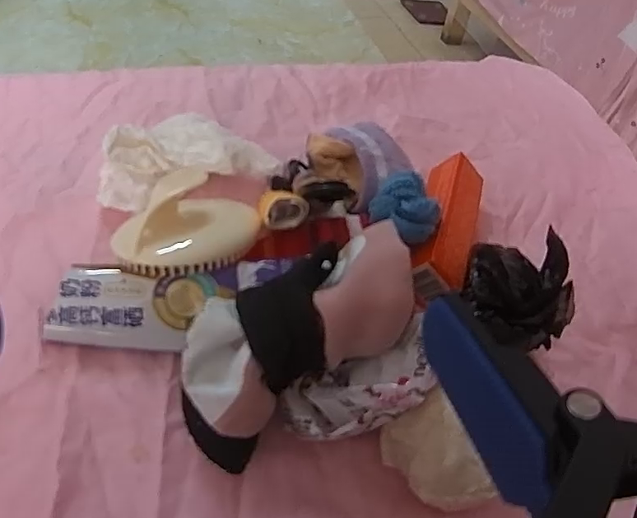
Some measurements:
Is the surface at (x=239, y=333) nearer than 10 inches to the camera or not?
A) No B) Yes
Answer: B
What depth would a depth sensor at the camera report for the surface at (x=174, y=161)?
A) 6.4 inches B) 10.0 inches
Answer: B
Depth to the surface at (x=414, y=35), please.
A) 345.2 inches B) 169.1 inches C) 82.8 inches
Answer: C
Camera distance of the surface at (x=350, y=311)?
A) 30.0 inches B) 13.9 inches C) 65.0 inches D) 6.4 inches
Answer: D
